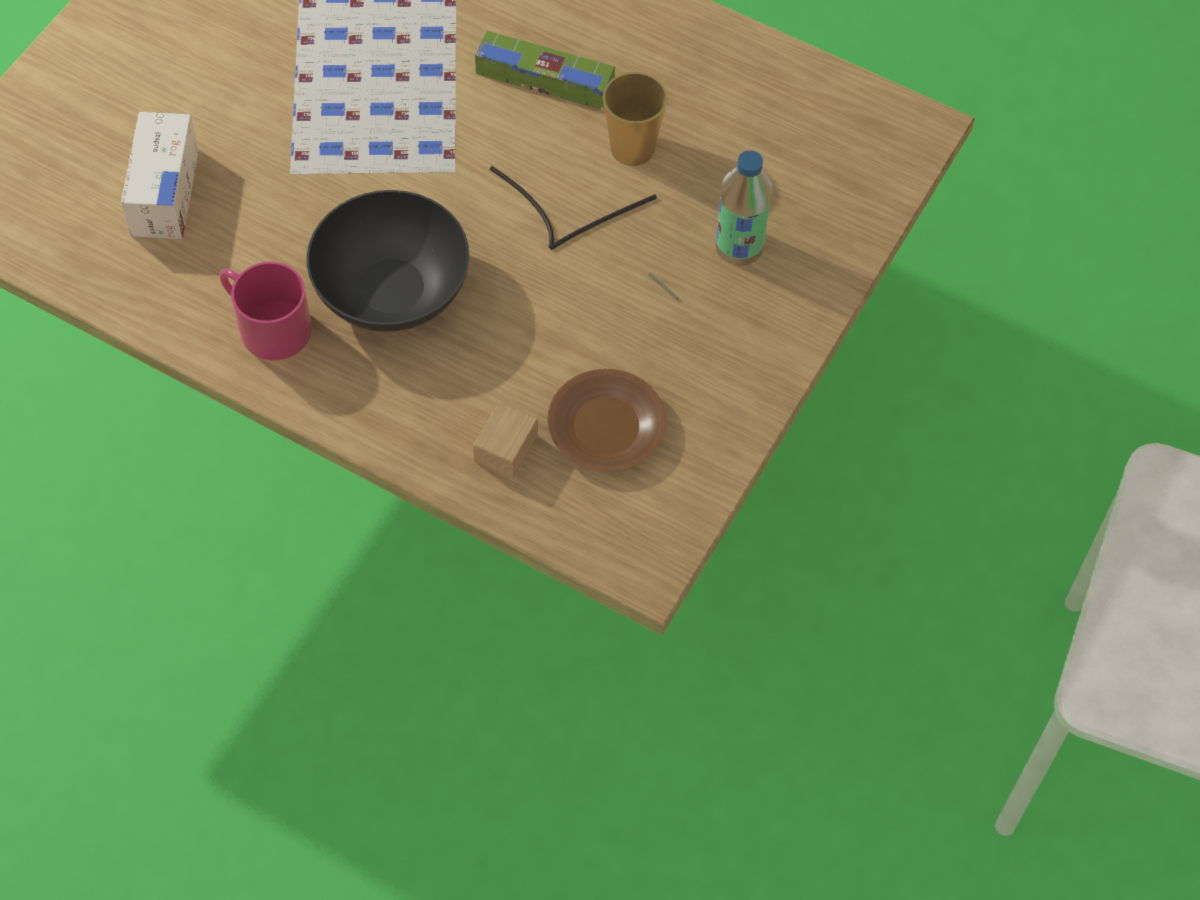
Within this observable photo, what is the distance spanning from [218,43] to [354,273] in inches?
16.48

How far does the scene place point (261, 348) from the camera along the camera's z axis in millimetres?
2590

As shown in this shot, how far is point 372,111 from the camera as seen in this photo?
9.180 feet

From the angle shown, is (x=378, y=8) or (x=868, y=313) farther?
(x=868, y=313)

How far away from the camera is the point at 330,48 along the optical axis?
284.8cm

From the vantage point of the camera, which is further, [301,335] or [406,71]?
[406,71]

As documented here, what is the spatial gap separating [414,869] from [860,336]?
3.704 ft

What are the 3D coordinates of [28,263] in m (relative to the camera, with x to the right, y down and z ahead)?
(-0.709, -0.231, 2.673)

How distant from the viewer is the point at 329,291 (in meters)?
2.630

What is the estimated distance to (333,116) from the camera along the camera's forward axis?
2.793 m

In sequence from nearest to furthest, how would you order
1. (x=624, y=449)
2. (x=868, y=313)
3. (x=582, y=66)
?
(x=624, y=449) → (x=582, y=66) → (x=868, y=313)

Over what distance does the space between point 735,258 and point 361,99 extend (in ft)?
1.779

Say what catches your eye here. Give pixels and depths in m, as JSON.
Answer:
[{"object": "mug", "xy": [270, 309], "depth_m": 2.642}, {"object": "bowl", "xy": [388, 260], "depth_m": 2.680}]

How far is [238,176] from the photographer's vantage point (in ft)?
9.002

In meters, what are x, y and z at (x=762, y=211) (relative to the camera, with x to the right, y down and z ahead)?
(0.196, -0.288, 2.601)

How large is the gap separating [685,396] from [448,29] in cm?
64.2

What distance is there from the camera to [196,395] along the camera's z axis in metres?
3.419

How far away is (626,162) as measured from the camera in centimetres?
275.7
